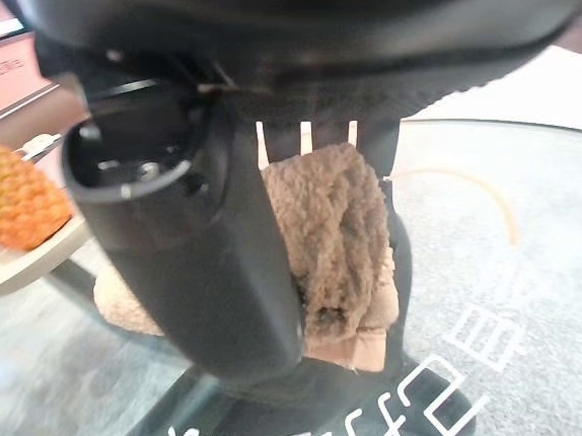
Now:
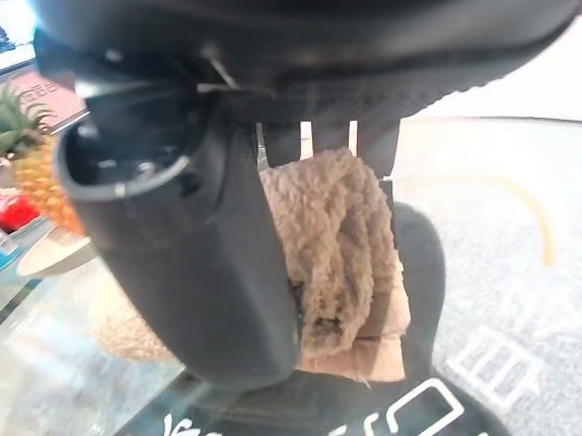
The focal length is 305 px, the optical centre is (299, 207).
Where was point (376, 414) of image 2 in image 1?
[387, 393]
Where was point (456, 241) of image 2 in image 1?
[432, 229]
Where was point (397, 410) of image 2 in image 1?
[405, 386]
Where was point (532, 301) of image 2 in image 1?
[506, 276]
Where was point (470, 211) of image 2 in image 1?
[440, 201]
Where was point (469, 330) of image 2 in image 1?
[457, 306]
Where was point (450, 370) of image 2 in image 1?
[447, 344]
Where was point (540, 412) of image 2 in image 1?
[529, 370]
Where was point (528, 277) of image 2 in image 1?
[499, 256]
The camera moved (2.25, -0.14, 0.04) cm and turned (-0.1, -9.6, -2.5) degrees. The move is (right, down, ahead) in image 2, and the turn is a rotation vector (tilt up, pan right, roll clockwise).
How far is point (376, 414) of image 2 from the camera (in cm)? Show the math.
Match in image 1: (387, 393)
Lens distortion: small
With the camera's turn undone = (387, 393) rotated by (0.1, 9.6, 2.5) degrees = (437, 409)
Disparity in x = 437 - 376 = 61 px
Pixels from centre = 437 - 299 = 138 px
Depth = (focal length * move right - pixels from centre * move ahead) / disparity = (305 * 2.25 - 138 * 0.04) / 61 = (686.25 - 5.52) / 61 = 680.73 / 61 = 11.2 cm
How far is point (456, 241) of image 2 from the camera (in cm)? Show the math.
Match in image 1: (432, 229)
Lens distortion: small
With the camera's turn undone = (432, 229) rotated by (0.1, 9.6, 2.5) degrees = (497, 238)
Disparity in x = 497 - 456 = 41 px
Pixels from centre = 497 - 299 = 198 px
Depth = (focal length * move right - pixels from centre * move ahead) / disparity = (305 * 2.25 - 198 * 0.04) / 41 = (686.25 - 7.92) / 41 = 678.33 / 41 = 16.5 cm
